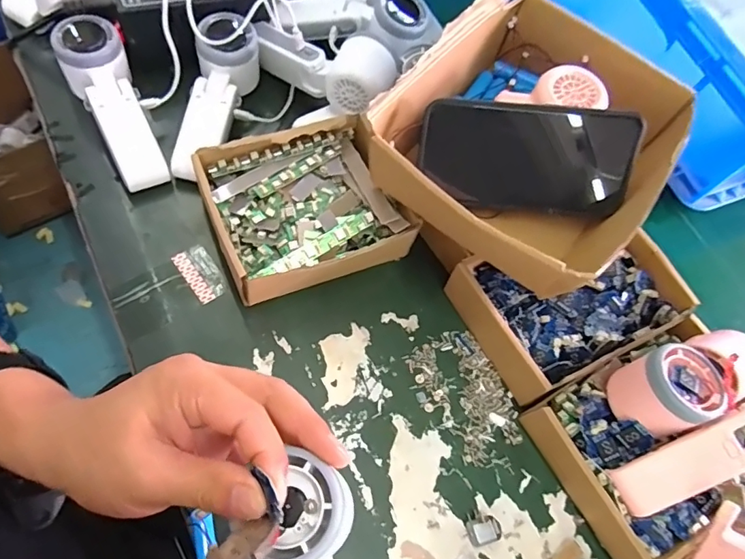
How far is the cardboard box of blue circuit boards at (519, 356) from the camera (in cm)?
43.8
